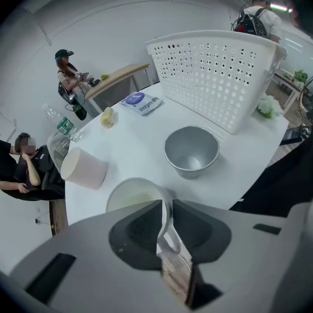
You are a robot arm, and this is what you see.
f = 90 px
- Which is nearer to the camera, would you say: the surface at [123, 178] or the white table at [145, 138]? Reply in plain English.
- The surface at [123, 178] is closer to the camera.
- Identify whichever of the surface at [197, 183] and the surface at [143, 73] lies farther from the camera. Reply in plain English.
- The surface at [143, 73] is the more distant one.
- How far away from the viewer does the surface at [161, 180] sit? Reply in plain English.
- About 19.5 cm from the camera.
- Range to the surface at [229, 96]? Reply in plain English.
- Roughly 13.2 cm from the viewpoint.
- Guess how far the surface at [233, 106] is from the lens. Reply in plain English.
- Somewhere near 13.7 cm.
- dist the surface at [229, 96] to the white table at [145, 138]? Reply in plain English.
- ~22.9 cm
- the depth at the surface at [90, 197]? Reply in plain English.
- Looks like 22.8 cm.
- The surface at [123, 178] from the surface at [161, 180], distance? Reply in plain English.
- Somewhere around 9.7 cm.
